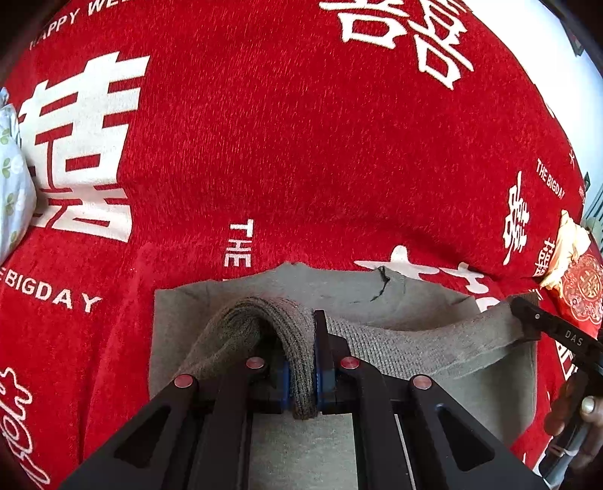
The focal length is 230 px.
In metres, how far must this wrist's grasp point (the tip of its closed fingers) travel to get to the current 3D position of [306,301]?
0.117

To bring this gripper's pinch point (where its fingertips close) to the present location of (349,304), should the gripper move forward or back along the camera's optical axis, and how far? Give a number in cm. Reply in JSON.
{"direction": "forward", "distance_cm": 13.1}

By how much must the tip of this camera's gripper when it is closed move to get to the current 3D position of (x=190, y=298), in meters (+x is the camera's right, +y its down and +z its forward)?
(-0.103, 0.003, 0.062)

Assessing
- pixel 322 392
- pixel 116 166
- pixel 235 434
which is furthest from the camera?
pixel 116 166

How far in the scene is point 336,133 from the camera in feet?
0.784

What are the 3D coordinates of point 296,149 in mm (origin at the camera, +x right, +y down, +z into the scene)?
(-9, -122, 244)

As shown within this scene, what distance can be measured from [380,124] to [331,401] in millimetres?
284

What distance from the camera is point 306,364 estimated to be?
8.3cm

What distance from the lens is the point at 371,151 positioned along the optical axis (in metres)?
0.253

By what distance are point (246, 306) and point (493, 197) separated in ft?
1.469

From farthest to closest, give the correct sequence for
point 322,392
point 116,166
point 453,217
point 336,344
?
point 453,217
point 116,166
point 336,344
point 322,392

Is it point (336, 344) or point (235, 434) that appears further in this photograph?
point (336, 344)

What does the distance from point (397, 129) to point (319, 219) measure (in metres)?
0.163

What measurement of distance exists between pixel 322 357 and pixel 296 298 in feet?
0.538

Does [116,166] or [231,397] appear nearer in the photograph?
[231,397]

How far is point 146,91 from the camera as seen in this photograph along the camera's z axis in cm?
19.3

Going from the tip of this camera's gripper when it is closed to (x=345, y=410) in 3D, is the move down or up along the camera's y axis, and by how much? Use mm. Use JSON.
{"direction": "down", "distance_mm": 18}

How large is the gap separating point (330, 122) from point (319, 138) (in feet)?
0.079

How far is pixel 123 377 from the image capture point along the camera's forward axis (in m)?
0.145

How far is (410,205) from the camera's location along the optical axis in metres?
0.289

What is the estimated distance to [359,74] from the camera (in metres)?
0.210

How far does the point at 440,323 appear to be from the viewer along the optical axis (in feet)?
0.882

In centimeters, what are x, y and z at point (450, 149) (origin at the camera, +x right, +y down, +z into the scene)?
(21.0, -15.5, 25.9)

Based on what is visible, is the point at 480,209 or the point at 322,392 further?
the point at 480,209

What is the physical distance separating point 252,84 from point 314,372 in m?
0.282

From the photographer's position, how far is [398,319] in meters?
0.259

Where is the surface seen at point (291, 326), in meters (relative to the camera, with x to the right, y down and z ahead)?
(-0.005, 0.029, 0.095)
